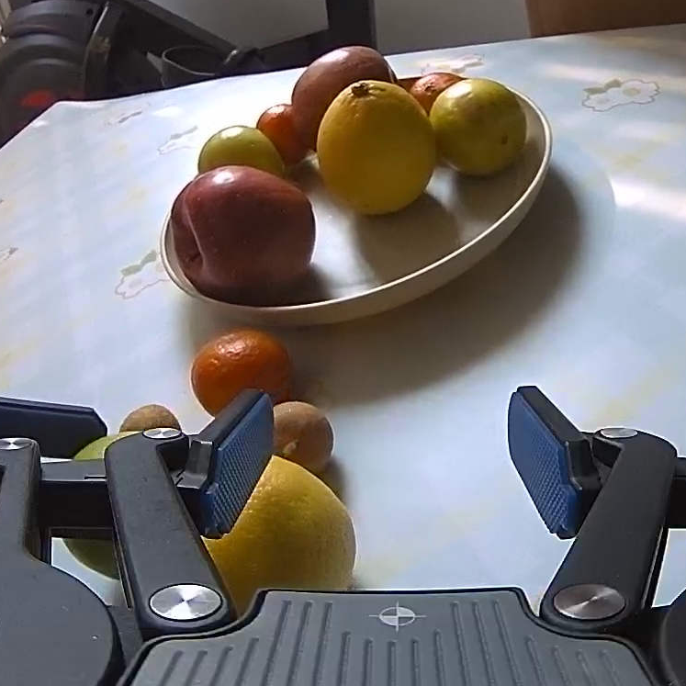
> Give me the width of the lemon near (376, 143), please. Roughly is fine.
0.05 m
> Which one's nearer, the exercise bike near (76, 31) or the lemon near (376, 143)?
the lemon
